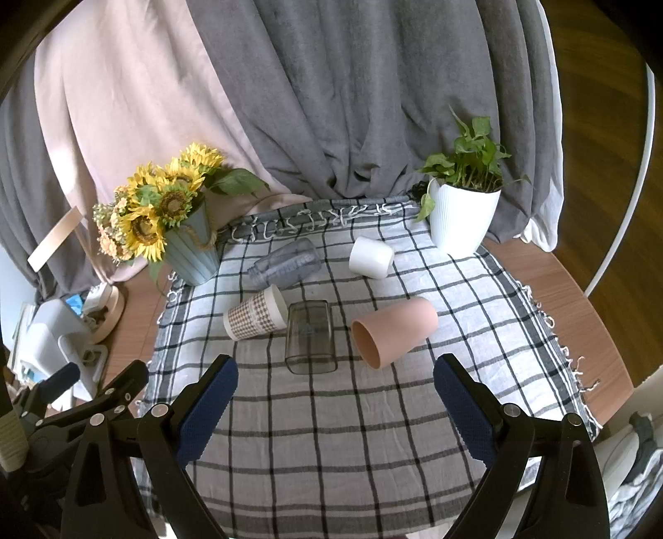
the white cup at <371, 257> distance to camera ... 17 inches
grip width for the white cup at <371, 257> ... 3 inches
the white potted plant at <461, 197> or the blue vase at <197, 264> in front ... the white potted plant
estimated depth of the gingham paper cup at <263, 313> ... 14 inches
